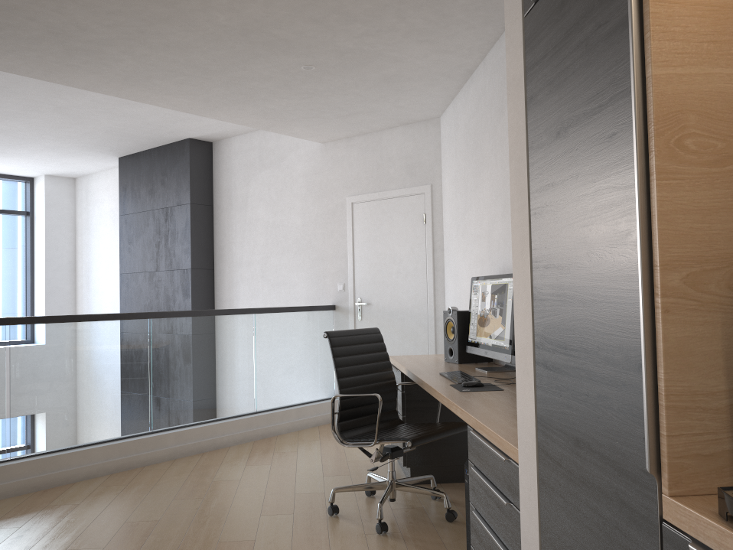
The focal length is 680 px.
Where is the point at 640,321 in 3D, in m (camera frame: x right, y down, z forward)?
(0.48, 0.08, 1.18)

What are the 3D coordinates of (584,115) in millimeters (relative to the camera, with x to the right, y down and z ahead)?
(449, -327, 1395)

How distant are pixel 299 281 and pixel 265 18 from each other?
11.7 ft

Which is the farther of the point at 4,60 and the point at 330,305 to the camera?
the point at 330,305

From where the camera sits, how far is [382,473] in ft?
14.9

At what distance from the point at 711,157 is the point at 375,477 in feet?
10.3

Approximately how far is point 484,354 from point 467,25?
6.11 ft

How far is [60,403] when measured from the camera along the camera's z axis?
4512 mm

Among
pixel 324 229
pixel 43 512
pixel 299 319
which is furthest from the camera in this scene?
pixel 324 229

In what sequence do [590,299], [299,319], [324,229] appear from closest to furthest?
[590,299] < [299,319] < [324,229]

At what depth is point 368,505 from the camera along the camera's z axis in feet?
12.6

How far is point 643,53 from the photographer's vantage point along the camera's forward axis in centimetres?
116

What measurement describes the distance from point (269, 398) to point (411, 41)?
3297mm

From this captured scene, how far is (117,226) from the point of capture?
9166mm

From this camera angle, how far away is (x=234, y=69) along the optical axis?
4.47 meters

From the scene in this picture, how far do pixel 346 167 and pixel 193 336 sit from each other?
2.24 m

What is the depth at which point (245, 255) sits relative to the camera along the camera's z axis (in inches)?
293

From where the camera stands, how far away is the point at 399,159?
20.0 feet

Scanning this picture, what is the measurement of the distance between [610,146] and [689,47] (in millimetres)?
218

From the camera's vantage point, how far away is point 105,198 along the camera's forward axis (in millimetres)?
9378

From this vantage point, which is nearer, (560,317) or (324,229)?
(560,317)

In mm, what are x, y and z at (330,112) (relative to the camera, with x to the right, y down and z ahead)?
(-294, -1339, 5588)

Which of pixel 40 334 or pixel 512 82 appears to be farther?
pixel 40 334
